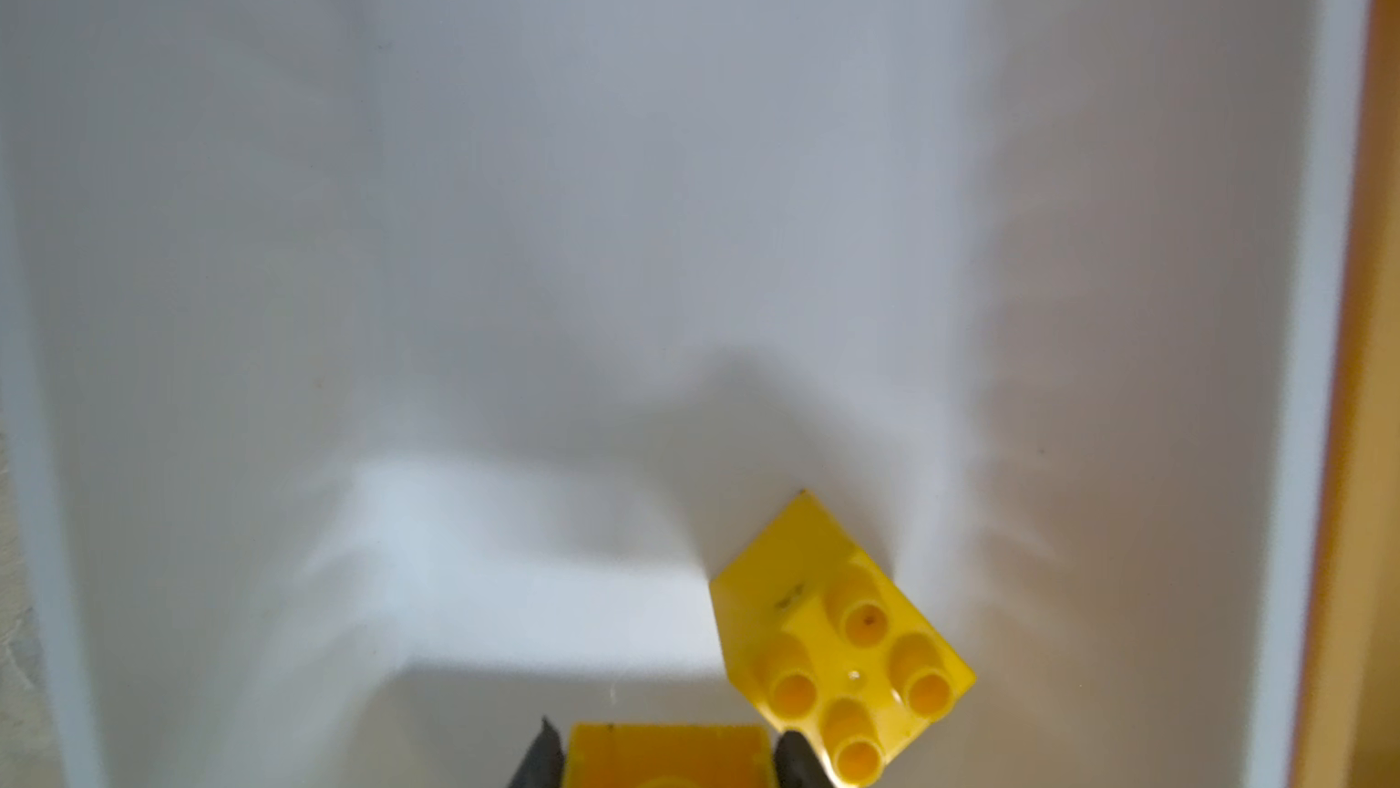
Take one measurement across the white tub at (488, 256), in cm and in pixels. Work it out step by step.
Actual span: about 17.3 cm
Edge pixels: (5, 425), (1328, 425)
Span in the image = 1328 - 5 = 1323 px
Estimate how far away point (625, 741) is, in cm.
8.2
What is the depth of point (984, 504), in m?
0.13
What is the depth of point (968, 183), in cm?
12.5
